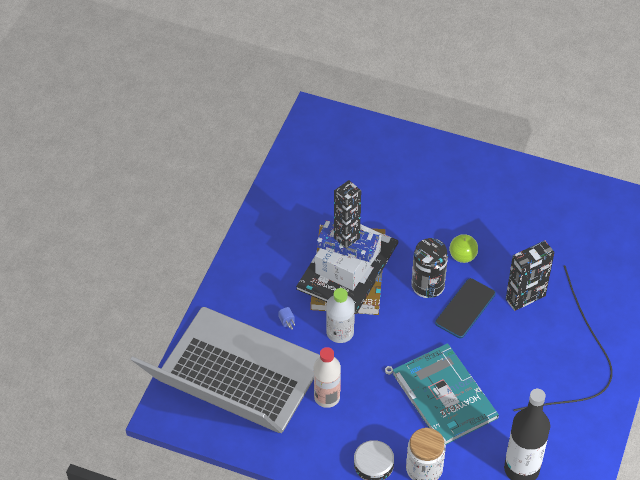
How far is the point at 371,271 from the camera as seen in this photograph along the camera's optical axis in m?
3.436

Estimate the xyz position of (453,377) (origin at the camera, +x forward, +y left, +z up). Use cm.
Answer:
(328.5, -29.4, -30.3)

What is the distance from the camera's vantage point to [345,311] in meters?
3.276

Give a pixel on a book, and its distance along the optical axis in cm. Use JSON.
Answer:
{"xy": [445, 394], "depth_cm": 326.0}

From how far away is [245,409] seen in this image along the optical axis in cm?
304.5

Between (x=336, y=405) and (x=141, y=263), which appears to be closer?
(x=336, y=405)

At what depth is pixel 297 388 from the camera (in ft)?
10.755

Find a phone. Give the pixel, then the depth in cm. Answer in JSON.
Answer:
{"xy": [465, 308], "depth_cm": 340.7}

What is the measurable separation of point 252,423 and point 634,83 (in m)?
2.364

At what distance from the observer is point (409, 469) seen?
10.280ft

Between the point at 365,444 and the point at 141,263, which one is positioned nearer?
the point at 365,444

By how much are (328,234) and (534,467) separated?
0.706 metres

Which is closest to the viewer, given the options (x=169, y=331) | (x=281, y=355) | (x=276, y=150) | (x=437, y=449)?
(x=437, y=449)

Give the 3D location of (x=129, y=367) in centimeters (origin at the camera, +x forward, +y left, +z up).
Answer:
(438.1, 55.9, -37.4)

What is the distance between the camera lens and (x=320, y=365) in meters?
3.156

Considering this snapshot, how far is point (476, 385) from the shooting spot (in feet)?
10.738

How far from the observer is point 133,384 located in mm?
4346

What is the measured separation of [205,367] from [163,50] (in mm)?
2084

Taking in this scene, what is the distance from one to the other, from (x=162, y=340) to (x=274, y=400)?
4.053 ft
